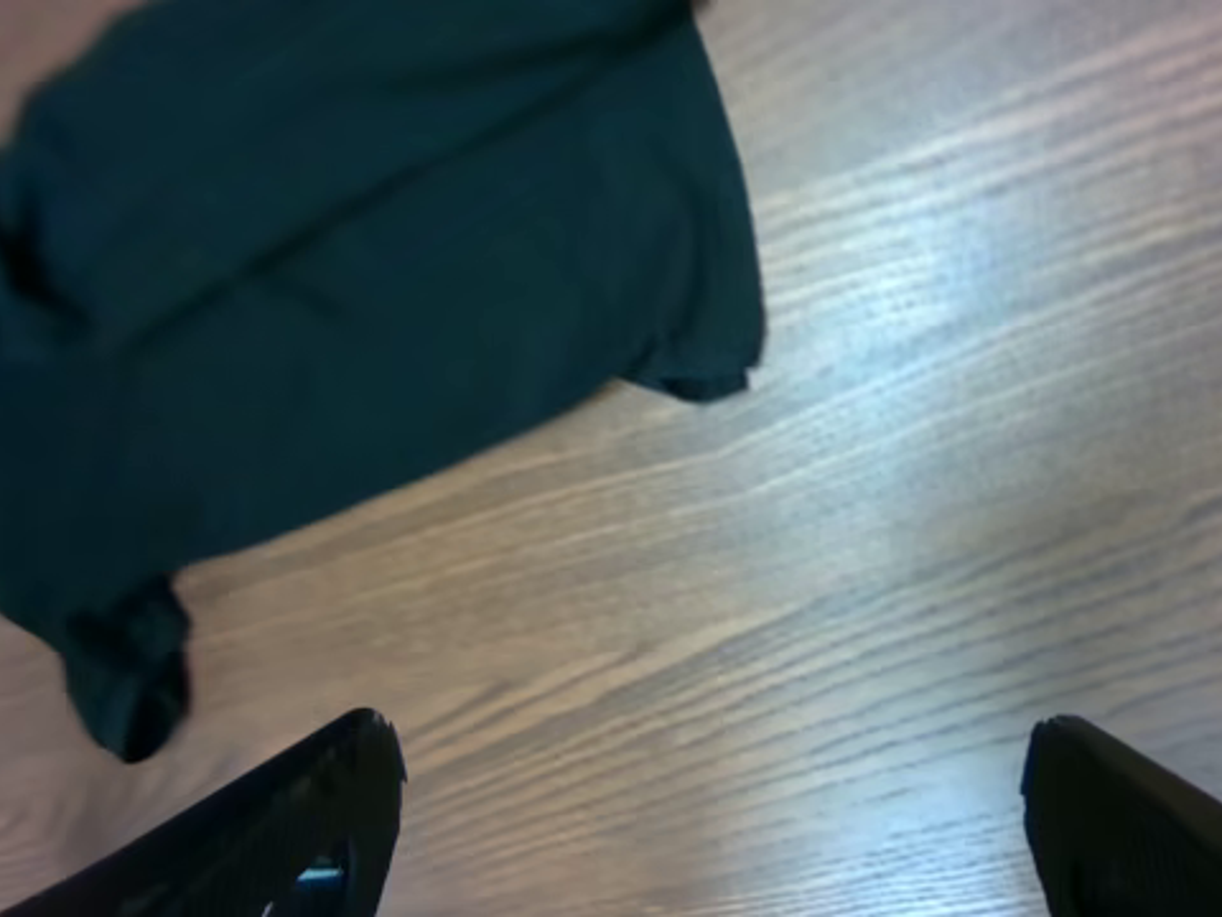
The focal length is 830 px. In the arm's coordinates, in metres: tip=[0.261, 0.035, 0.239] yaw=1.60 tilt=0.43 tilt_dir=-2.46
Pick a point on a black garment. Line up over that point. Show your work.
Black garment: at (347, 220)
Going straight down, the gripper lands at: (880, 492)
Gap right in the picture ≈ -0.252 m
Gap up in the picture ≈ 0.120 m
Picture right, in the arm's axes = (cos(yaw), sin(yaw)) = (cos(1.60), sin(1.60)) = (-0.029, 1.000)
Picture up, in the arm's axes = (-sin(yaw), cos(yaw)) = (-1.000, -0.029)
Move = gap right × picture right + gap up × picture up = -0.252 × (-0.029, 1.000) + 0.120 × (-1.000, -0.029) = (-0.113, -0.255) m
New position = tip + move = (0.261, 0.035) + (-0.113, -0.255) = (0.148, -0.220) m
Length of the move = √((-0.113)² + (-0.255)²) = 0.279 m
Already lined up (within 0.02 m)? 0.279 ≥ 0.02, so no
